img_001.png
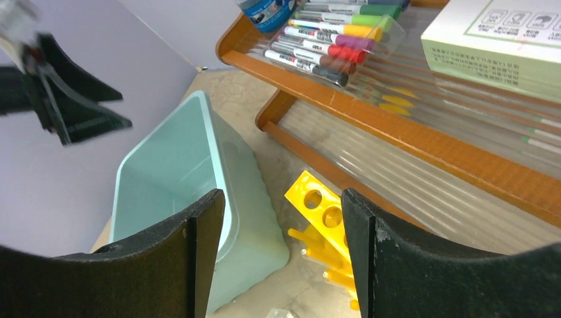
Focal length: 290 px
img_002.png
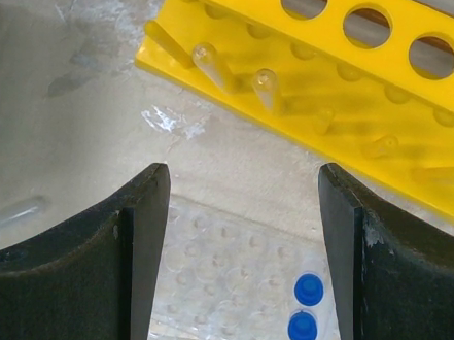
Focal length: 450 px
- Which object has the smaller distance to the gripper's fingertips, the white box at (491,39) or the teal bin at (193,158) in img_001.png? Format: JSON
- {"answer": "white box"}
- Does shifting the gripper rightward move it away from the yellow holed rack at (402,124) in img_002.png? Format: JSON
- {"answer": false}
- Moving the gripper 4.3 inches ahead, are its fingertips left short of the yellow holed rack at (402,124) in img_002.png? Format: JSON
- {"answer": false}
